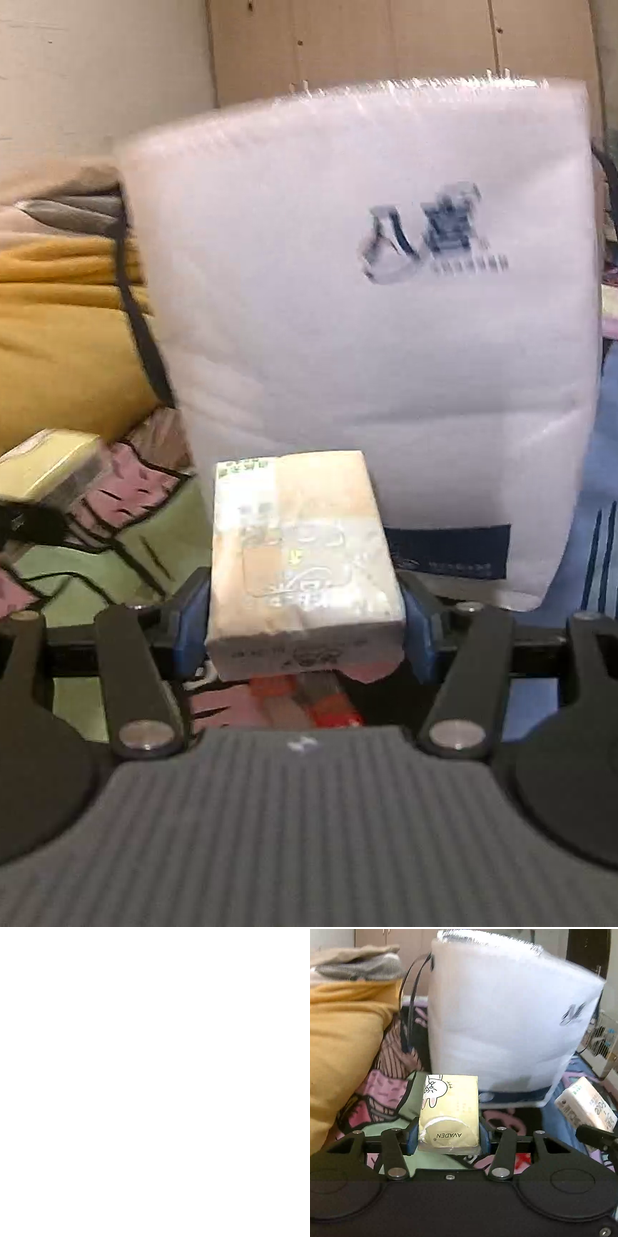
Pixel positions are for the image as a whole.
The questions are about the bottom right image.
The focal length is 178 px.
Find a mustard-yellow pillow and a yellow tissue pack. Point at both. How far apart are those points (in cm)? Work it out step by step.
Mustard-yellow pillow: at (316, 1061), depth ≈ 22.4 cm
Yellow tissue pack: at (449, 1114), depth ≈ 13.1 cm
Offset across the image ≈ 22.1 cm
Depth offset = 22.4 - 13.1 = 9.3 cm
Straight-line distance = sqrt(offset across the image^2 + depth offset^2) = sqrt(22.1^2 + 9.3^2) = 24.0 cm
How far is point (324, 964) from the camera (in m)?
0.321
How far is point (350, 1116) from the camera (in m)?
0.328
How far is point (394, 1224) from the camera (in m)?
0.035
